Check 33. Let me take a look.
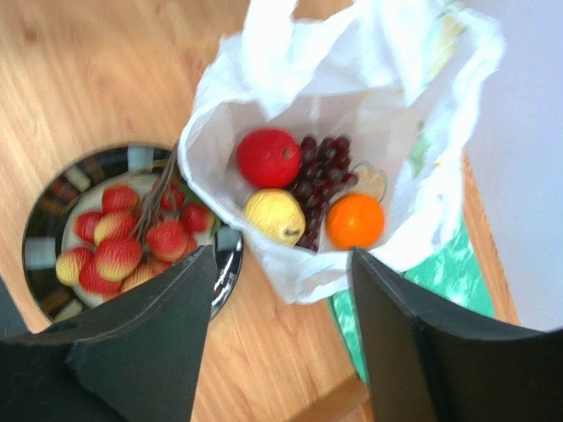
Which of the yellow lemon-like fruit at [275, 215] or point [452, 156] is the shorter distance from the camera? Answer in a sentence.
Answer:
It's point [452, 156].
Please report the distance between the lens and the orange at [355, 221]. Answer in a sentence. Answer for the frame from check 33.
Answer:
I'd say 49.4 cm.
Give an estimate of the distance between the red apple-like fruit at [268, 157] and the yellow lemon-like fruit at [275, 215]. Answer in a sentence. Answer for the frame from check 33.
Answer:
The distance is about 6.9 cm.
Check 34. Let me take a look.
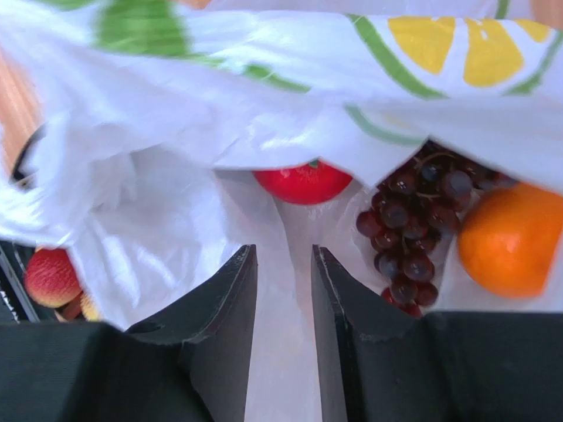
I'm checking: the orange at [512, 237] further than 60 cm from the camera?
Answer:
No
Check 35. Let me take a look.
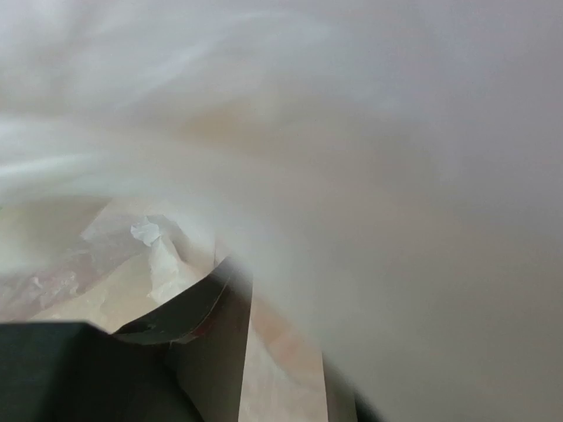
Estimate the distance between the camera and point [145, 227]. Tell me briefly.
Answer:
About 22.0 cm from the camera.
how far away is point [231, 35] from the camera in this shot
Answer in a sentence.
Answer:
The depth is 22.4 cm.
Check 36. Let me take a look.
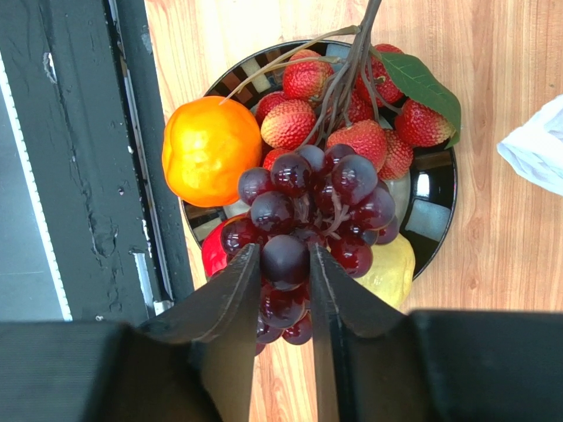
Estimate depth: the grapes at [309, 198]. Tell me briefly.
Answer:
16.9 cm or so.
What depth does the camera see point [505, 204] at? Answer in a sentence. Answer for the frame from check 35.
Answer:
Its depth is about 21.7 cm.
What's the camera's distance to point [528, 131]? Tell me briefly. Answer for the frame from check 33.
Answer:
58.1 cm, roughly.
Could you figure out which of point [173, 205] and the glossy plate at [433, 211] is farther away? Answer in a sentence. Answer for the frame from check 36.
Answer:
Point [173, 205] sits farther back.
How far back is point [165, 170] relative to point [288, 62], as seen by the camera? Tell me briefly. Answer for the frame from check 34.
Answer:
14.3 cm farther.
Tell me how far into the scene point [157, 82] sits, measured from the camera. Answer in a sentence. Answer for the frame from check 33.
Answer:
It's about 44.7 cm away.
